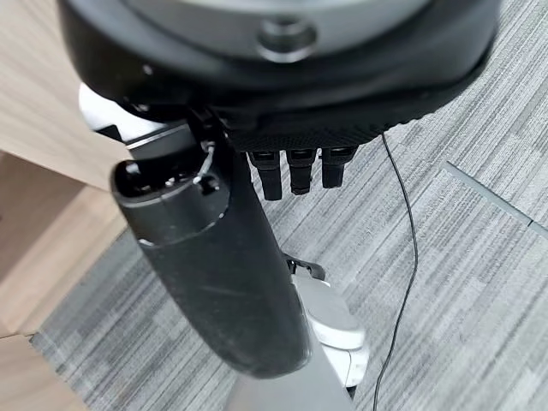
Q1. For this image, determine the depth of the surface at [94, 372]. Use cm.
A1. From the lens, the surface at [94, 372] is about 58.3 centimeters away.

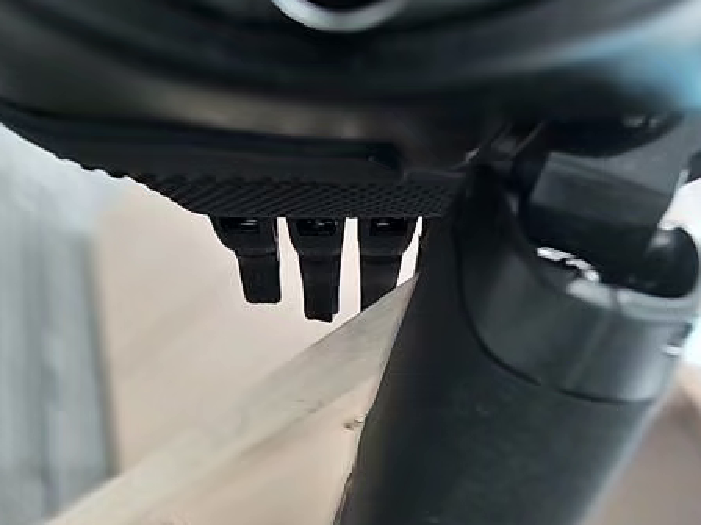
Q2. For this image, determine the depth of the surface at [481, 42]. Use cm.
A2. From the lens, the surface at [481, 42] is about 4.8 centimeters away.

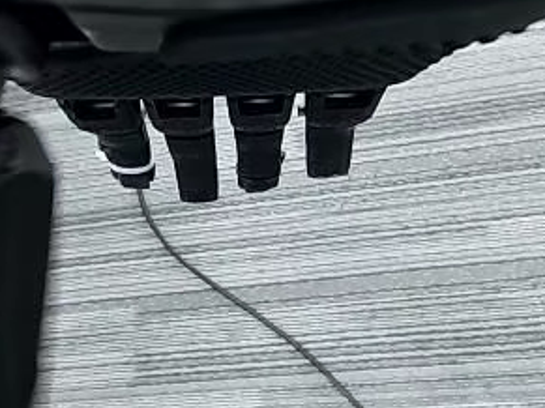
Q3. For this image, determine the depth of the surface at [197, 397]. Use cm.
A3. From the lens, the surface at [197, 397] is about 57.3 centimeters away.

